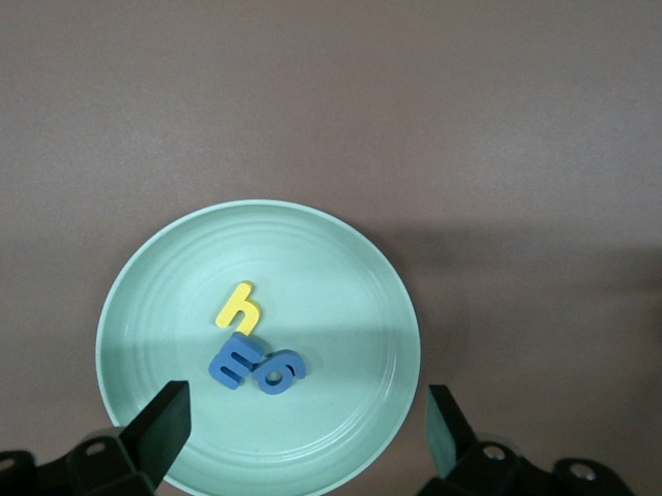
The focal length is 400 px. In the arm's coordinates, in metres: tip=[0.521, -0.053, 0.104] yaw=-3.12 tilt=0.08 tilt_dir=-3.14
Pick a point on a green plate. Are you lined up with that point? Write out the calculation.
Green plate: at (334, 300)
Spot straight below the gripper: (306, 330)
Gap right in the image ≈ 0.019 m
Gap up in the image ≈ 0.021 m
Image right, in the arm's axes = (cos(yaw), sin(yaw)) = (cos(-3.12), sin(-3.12)) = (-1.000, -0.022)
Image up, in the arm's axes = (-sin(yaw), cos(yaw)) = (0.022, -1.000)
Move = gap right × image right + gap up × image up = 0.019 × (-1.000, -0.022) + 0.021 × (0.022, -1.000) = (-0.019, -0.021) m
Target = tip + move = (0.521, -0.053) + (-0.019, -0.021) = (0.502, -0.074) m
Length of the move = √((-0.019)² + (-0.021)²) = 0.028 m
Lined up (within 0.02 m)? 0.028 ≥ 0.02, so no
